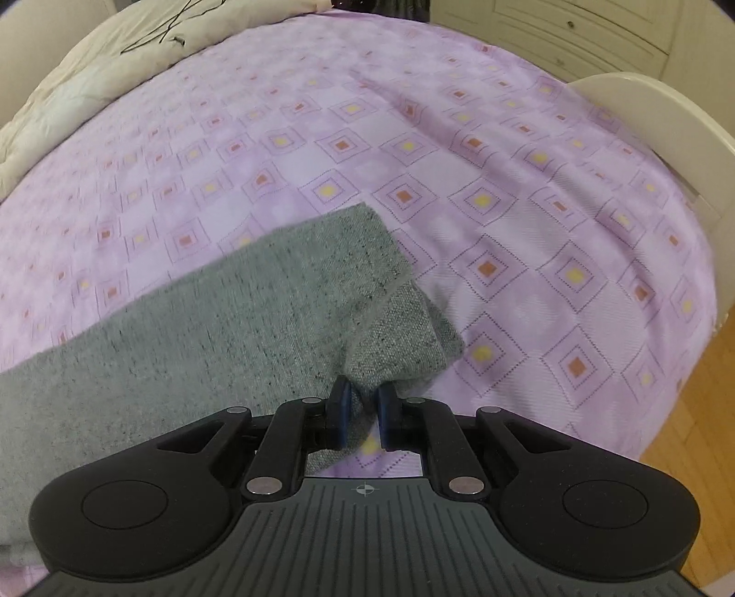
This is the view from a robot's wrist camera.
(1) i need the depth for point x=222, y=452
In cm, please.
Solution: 6.7 centimeters
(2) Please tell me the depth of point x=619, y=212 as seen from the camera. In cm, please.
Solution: 20.7 centimeters
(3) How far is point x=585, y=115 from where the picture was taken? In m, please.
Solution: 0.272 meters
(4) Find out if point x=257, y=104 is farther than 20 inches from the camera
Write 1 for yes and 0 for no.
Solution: 0
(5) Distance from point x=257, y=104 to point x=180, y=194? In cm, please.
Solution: 15.5 centimeters
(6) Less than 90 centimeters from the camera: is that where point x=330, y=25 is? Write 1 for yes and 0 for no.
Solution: 1
